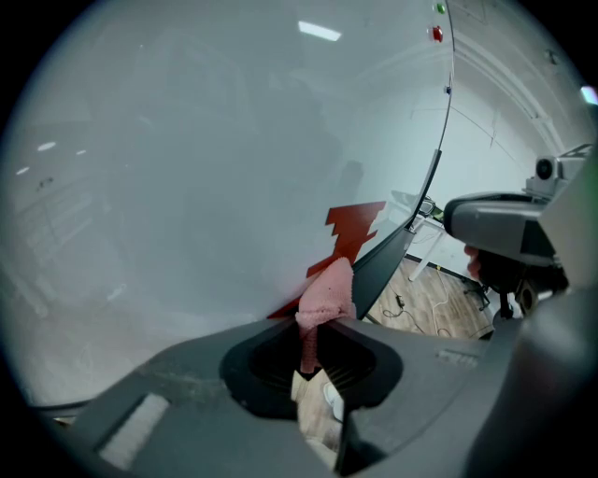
how far away is the point at 421,316 from the camera in this shot
Give it in meters.
1.029
So how far away from us is the point at 213,270 in this picture? Give it in meters.
0.063
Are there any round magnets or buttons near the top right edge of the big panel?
Yes, there are small coloured ones there, including a red and a green.
closer one? the cloth located at 327,292 / the point at 255,209
point at 255,209
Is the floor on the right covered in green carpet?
No, it's wood-look.
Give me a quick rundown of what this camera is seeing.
A fisheye view of a large glossy white board with a red mark low on it, and a pink cloth-like item held at the gripper in front. On the right there's some dark and grey equipment, with a wood-look floor and a white wall behind it.
How far into the scene is the point at 316,289, counting from the camera? Give it in meters.
0.103
